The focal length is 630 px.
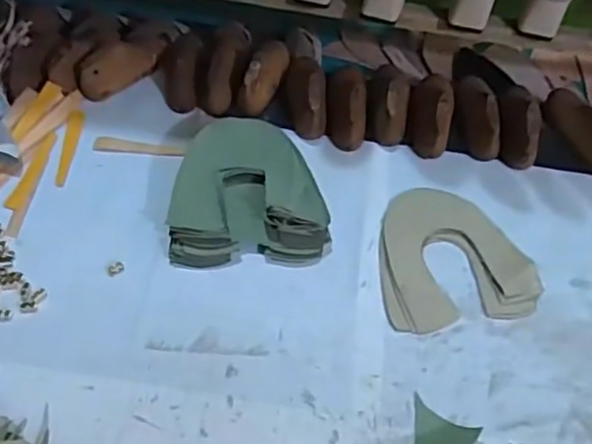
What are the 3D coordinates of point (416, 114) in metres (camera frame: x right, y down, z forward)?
(0.152, -0.135, 0.806)

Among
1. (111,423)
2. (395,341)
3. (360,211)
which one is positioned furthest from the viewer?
(360,211)

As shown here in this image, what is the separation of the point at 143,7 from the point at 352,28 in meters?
0.39

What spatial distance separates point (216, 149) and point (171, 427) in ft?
1.01

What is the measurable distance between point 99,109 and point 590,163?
0.61 metres

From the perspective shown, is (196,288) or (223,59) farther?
(223,59)

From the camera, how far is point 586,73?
1141 millimetres

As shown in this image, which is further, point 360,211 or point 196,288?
point 360,211

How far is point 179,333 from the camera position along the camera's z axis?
63.0 centimetres

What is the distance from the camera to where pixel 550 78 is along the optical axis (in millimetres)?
1110

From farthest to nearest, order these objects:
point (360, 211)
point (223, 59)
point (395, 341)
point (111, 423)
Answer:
point (223, 59) > point (360, 211) > point (395, 341) > point (111, 423)

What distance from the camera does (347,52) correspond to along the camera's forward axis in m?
1.11

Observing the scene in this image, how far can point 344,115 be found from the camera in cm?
77.4

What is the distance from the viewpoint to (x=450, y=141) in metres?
0.82

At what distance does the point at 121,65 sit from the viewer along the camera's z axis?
0.81 m

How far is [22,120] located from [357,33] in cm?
61.6

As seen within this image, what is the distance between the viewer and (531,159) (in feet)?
2.58

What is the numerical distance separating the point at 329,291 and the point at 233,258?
0.11 m

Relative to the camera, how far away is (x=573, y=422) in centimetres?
61.9

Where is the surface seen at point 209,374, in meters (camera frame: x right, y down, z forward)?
(-0.085, 0.149, 0.611)

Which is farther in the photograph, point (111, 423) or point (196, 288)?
point (196, 288)

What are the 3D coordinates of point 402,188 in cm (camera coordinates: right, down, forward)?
(12.7, -4.0, 76.3)

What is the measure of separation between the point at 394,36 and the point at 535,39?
366 mm
